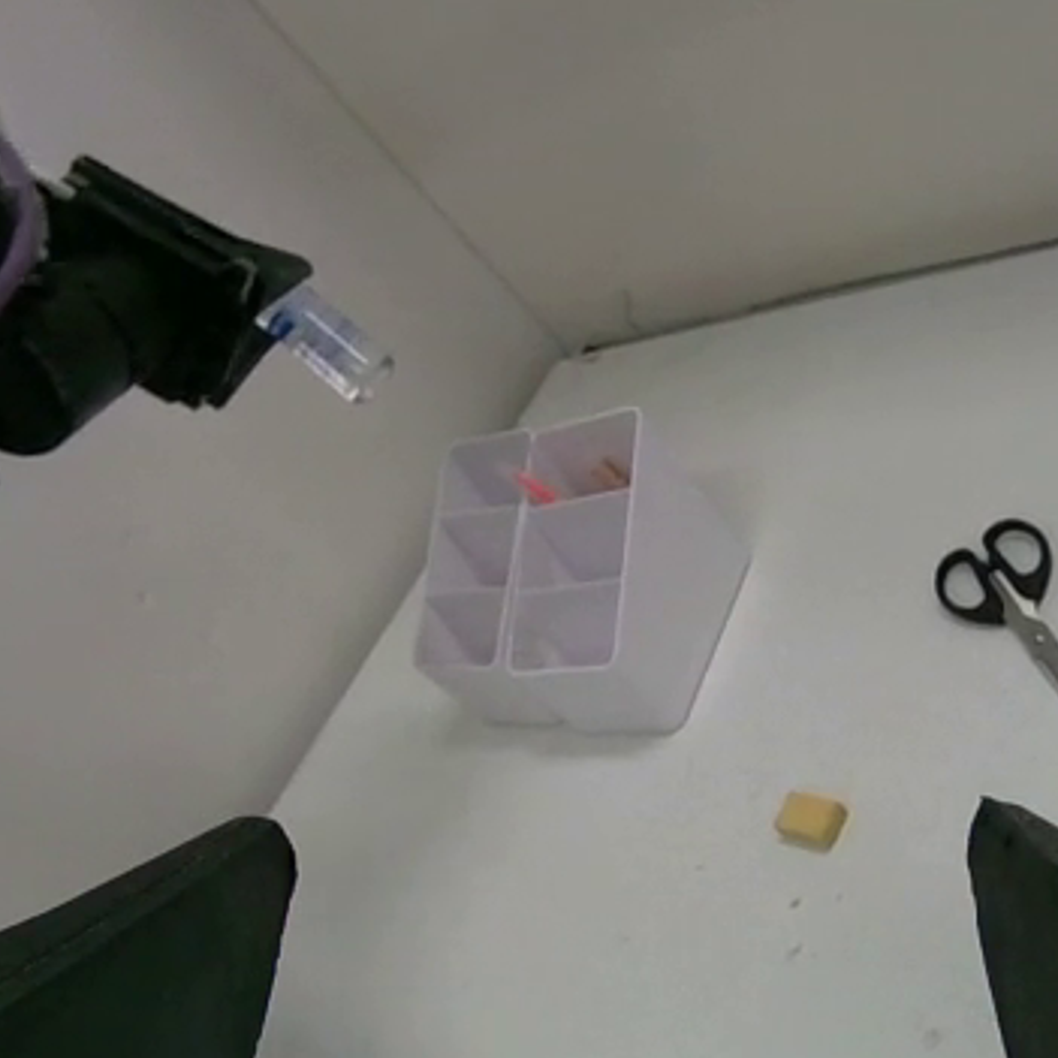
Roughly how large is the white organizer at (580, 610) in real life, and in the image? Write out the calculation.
Real size: about 19.2 cm
Edge pixels: (566, 722), (608, 415)
Apparent size = sqrt((608 - 566)^2 + (722 - 415)^2) = 310 px
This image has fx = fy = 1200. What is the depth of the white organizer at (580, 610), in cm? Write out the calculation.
Depth = focal length * real size / apparent size = 1200 * 19.2 / 310 = 74.3 cm
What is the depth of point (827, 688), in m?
0.670
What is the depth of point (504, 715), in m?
0.817
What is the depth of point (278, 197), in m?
0.988
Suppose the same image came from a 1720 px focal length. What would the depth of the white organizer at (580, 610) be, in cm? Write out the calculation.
Depth = focal length * real size / apparent size = 1720 * 19.2 / 310 = 106.5 cm
